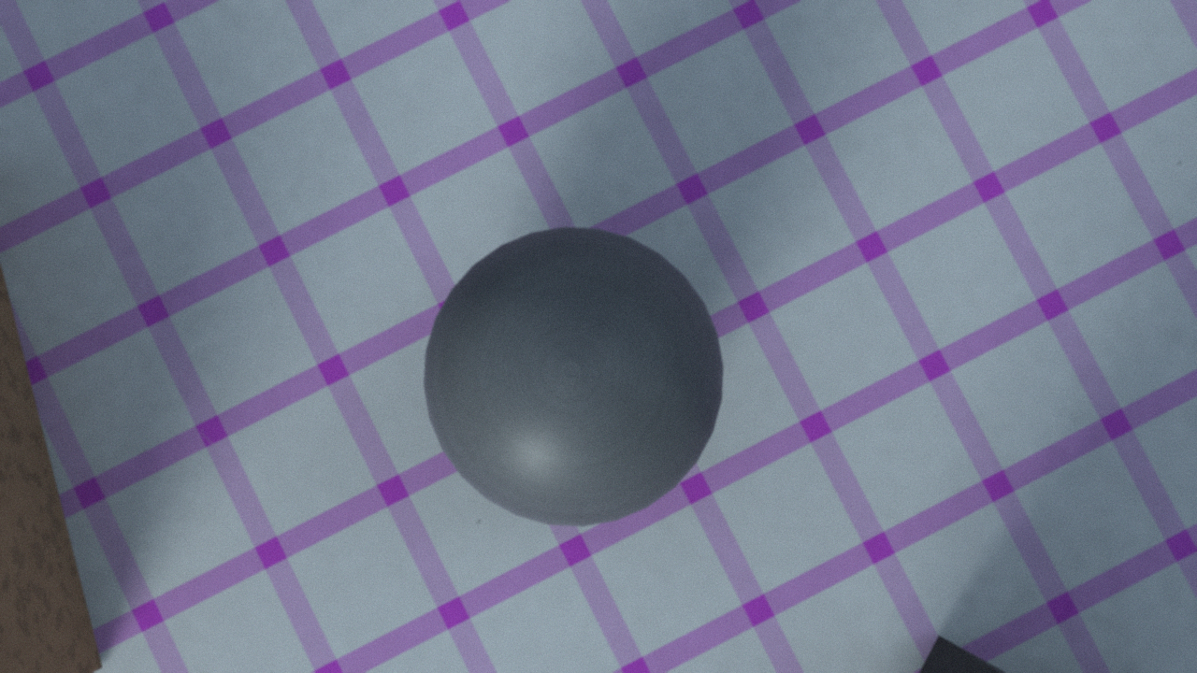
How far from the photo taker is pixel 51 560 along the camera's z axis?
24.6 cm

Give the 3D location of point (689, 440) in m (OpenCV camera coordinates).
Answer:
(0.016, 0.019, 0.216)

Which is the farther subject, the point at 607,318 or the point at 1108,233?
the point at 1108,233

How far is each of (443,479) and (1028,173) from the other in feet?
0.468

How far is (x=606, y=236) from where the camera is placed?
22.2 centimetres

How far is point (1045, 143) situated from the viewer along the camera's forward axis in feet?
0.867

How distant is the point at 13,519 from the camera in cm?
23.5

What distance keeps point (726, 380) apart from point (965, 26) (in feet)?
0.309

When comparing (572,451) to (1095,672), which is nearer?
(572,451)

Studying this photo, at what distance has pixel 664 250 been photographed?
0.860 ft

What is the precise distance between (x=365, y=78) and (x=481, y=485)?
0.099 meters

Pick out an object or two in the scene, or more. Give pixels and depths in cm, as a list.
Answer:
- ball (573,377): 20.3 cm

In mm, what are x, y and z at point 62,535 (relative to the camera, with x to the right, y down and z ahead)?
(-112, 42, 253)

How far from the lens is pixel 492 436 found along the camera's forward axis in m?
0.209

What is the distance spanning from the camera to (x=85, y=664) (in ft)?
0.812

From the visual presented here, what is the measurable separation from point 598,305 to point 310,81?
0.099m

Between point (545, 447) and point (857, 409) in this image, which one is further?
point (857, 409)

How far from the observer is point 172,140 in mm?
263
